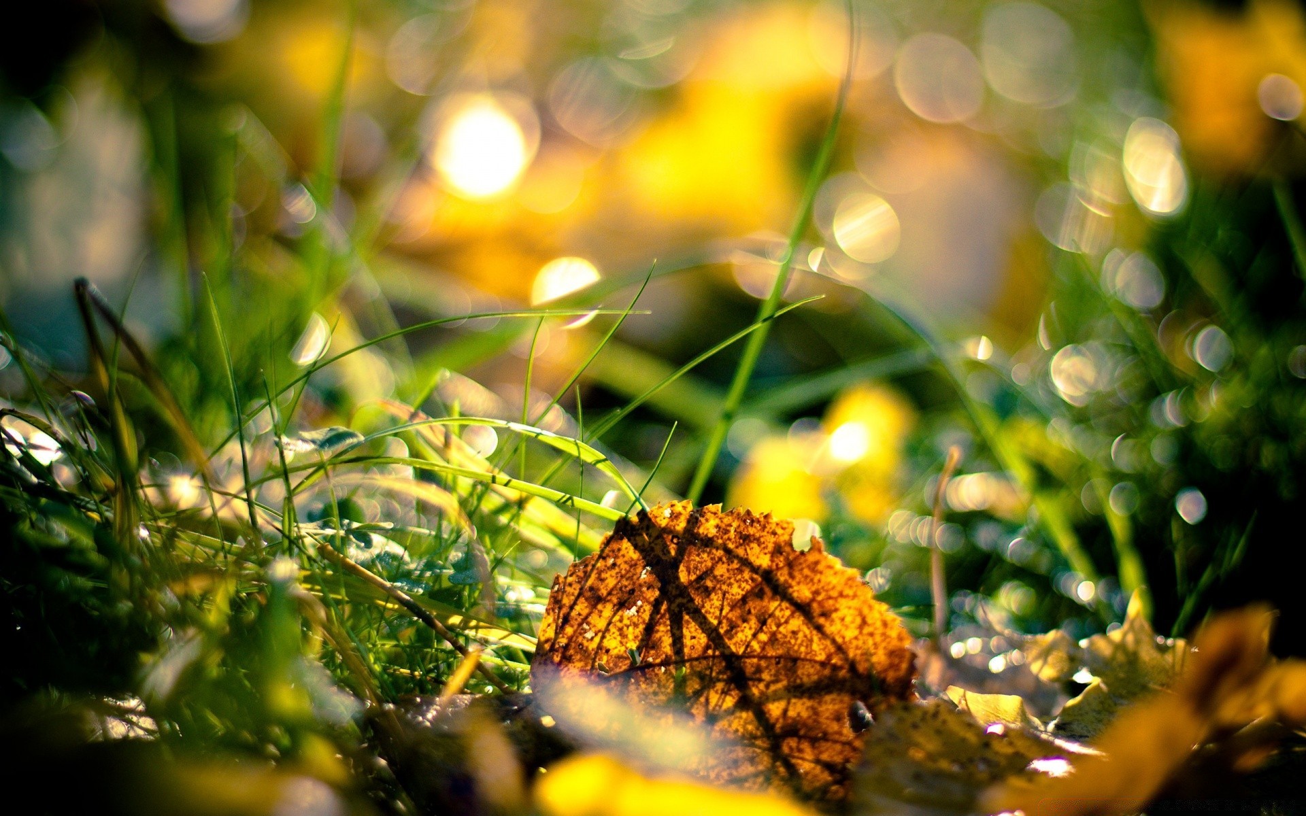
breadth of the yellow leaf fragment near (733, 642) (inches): 2.0
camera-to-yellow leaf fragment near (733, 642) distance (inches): 5.6
